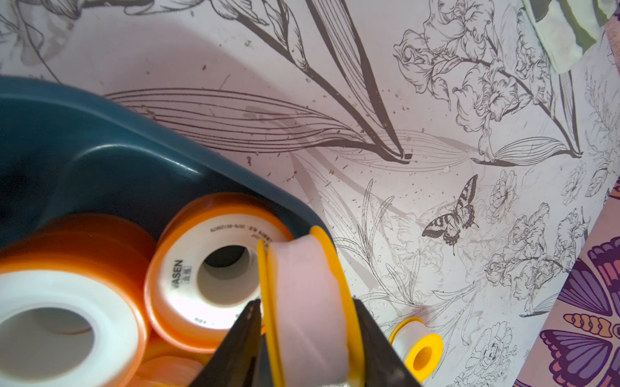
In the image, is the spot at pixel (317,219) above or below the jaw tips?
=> In the image, the spot at pixel (317,219) is above the jaw tips.
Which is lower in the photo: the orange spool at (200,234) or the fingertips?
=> In the photo, the fingertips appear lower than the orange spool at (200,234).
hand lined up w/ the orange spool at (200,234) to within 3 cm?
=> No.
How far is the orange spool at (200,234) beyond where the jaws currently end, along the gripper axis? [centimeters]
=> About 1.6 cm, forward only.
